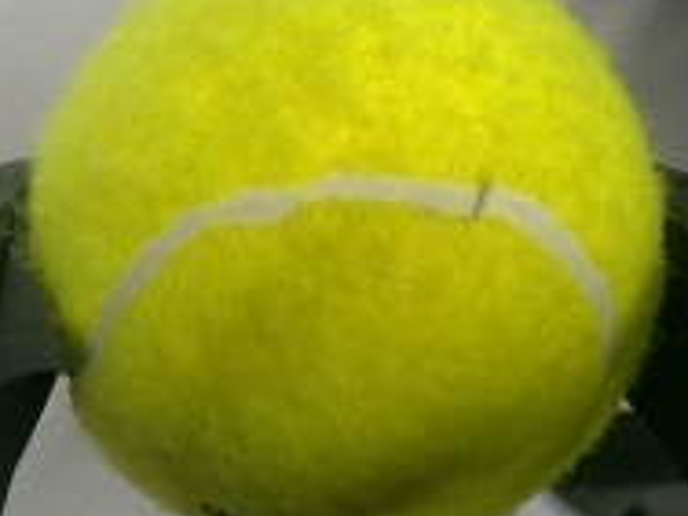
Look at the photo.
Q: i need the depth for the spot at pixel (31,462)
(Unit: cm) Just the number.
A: 15.8
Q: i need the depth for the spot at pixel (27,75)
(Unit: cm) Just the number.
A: 14.9
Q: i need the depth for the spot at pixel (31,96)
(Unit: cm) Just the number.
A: 14.9
